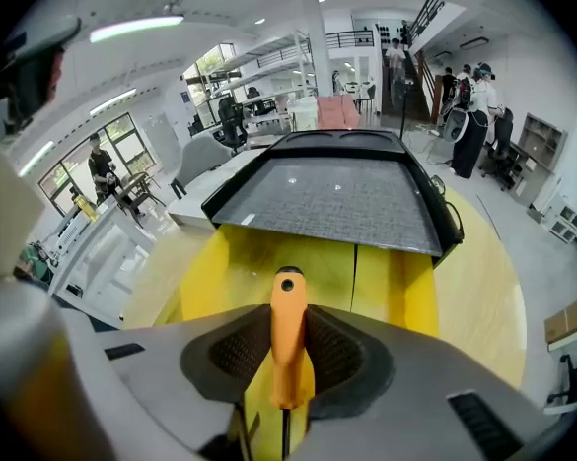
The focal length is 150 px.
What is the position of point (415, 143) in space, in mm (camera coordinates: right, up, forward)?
(2142, 1491, 1878)

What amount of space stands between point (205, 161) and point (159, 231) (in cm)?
166.3

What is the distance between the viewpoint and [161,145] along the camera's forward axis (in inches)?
147.45

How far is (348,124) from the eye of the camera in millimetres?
1712

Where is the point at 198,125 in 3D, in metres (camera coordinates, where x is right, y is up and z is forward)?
(-1.971, 2.327, 2.640)

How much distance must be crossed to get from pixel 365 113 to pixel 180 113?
5.937 m

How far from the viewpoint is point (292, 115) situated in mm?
579

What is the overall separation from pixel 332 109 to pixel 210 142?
1815mm

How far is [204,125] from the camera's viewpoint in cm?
230.3

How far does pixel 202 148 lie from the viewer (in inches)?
40.12

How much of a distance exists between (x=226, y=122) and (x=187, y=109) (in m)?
4.124

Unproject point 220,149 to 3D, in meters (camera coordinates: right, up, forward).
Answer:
(-0.531, 0.639, 1.039)

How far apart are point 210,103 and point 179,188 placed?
210.1cm

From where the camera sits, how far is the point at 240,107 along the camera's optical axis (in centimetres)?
204.9

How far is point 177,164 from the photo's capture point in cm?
446.5

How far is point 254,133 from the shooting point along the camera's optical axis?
338.3 cm

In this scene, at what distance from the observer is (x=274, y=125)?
315.8 cm
